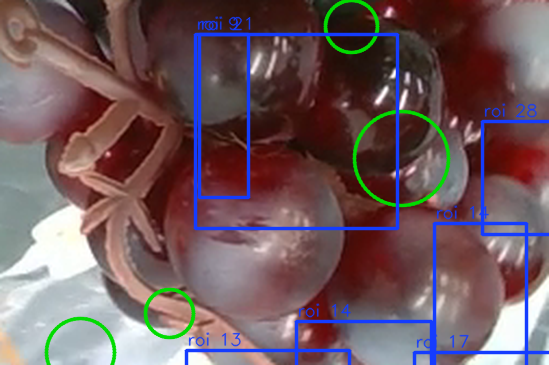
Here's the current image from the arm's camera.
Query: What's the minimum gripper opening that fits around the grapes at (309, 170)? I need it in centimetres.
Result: 2.1 cm
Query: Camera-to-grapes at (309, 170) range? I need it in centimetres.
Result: 10.1 cm
